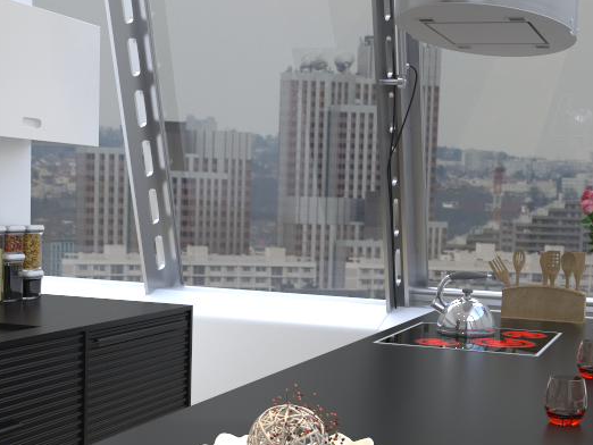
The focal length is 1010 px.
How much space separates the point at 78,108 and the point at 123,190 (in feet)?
6.72

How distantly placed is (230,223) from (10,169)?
1872 mm

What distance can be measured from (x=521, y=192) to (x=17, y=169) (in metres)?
2.60

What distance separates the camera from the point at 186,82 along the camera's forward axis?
602 centimetres

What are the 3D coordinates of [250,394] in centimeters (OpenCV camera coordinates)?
(-11, 42, 247)

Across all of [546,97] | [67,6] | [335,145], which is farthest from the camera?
[67,6]

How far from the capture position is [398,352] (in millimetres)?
3199

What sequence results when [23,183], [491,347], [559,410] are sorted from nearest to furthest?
1. [559,410]
2. [491,347]
3. [23,183]

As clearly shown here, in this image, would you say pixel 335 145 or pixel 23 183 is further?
pixel 335 145

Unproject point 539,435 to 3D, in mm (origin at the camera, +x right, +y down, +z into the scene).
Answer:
(517, 455, 2095)

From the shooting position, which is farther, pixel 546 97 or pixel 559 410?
pixel 546 97

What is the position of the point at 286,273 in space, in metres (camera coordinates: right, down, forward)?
(-0.06, 0.31, 6.15)

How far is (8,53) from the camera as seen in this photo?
13.0 feet

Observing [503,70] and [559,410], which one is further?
[503,70]

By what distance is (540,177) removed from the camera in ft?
17.7

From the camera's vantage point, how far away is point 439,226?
5.69 m

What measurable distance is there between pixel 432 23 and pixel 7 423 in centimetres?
191

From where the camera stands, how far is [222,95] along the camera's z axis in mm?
5957

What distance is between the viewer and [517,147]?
17.7 feet

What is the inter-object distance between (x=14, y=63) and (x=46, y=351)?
3.92 ft

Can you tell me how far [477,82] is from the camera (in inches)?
211

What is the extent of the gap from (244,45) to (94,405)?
271 centimetres

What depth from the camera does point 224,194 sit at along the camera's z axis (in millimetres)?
6147
